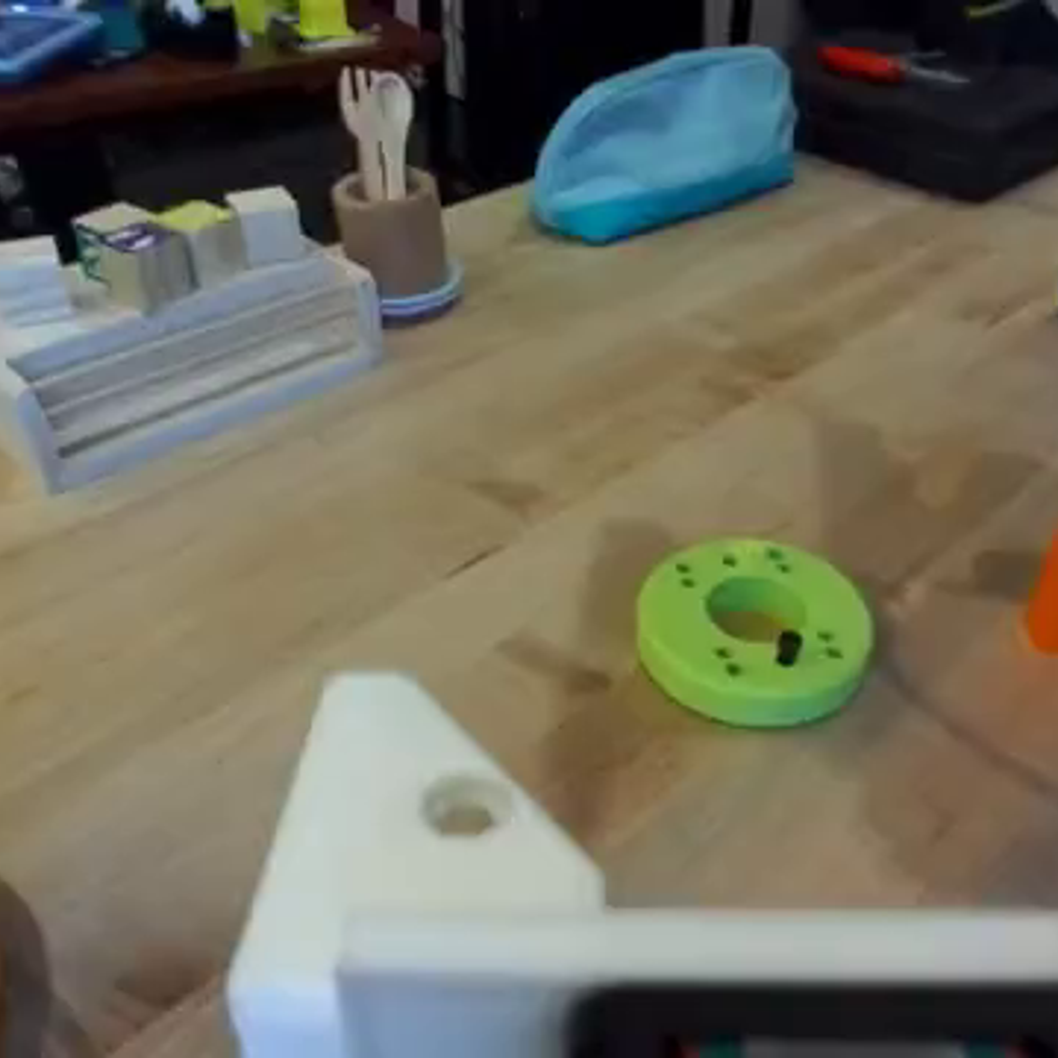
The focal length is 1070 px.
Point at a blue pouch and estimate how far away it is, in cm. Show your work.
Pixel: (674, 136)
Endpoints: (639, 70), (683, 216)
Size in pixels = sqrt((683 - 639)^2 + (216 - 70)^2) = 152 px
True size ≈ 9.7 cm
Depth = focal length * true size / size in pixels = 1070 * 9.7 / 152 = 68.3 cm
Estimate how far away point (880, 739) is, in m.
0.380
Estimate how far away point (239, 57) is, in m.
1.424
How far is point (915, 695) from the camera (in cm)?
39.7
